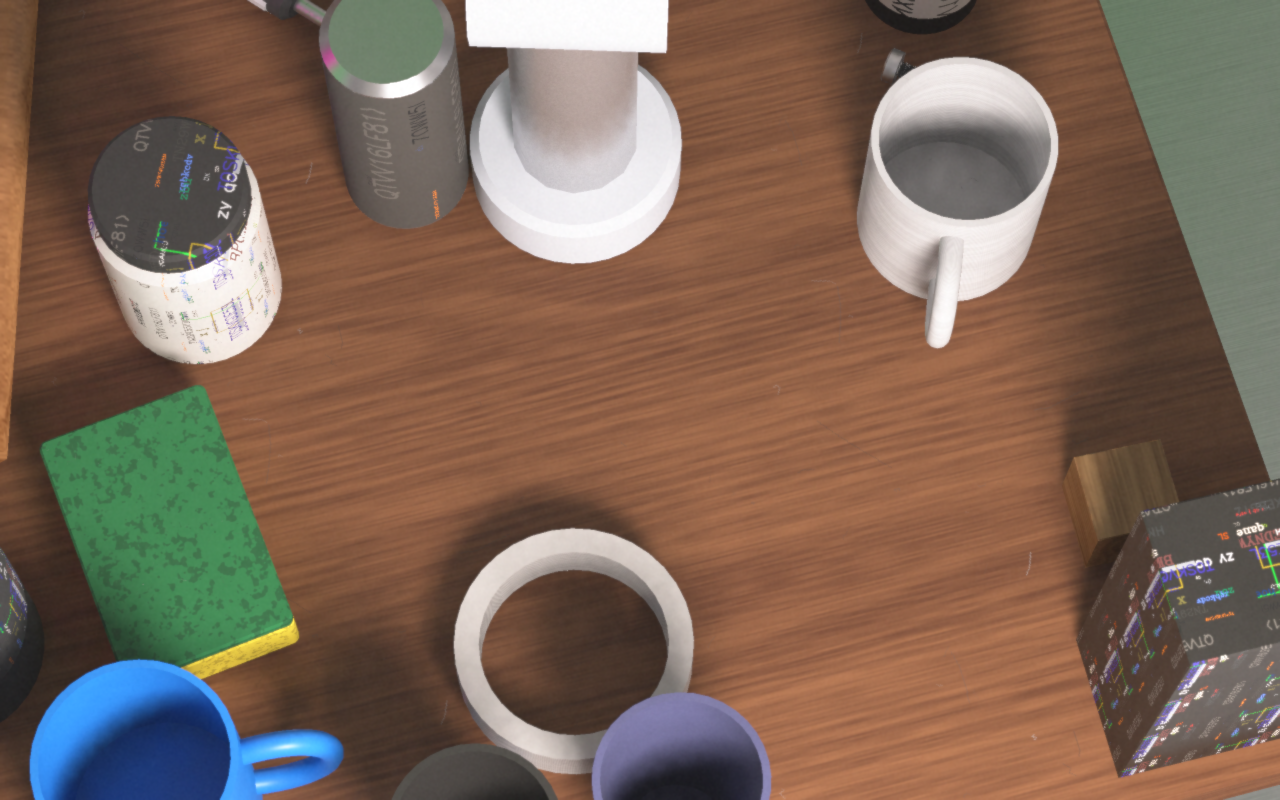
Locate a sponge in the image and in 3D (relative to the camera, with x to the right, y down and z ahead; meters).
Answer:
(169,537), at (-0.189, 0.055, 1.237)

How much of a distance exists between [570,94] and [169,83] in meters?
0.229

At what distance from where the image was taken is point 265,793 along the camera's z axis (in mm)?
1212

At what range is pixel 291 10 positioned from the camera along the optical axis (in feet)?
4.405

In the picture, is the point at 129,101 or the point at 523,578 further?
the point at 129,101

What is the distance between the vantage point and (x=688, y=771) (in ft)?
3.988

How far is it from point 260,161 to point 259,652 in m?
0.222

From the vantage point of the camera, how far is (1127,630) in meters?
1.164

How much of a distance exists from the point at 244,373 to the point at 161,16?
0.174 metres

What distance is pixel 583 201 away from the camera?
4.220 ft

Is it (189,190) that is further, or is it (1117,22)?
(1117,22)

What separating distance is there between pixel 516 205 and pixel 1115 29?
89.7cm

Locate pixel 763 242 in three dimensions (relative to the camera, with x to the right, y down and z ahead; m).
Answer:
(0.053, -0.067, 1.319)

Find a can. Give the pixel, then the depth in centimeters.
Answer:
(396,107), 120.5 centimeters

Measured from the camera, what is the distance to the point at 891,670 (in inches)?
49.31

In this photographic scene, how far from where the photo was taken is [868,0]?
4.445 ft

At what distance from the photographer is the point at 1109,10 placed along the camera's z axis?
208.8 cm

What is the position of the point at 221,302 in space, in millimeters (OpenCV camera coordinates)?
(-168, -39, 1239)
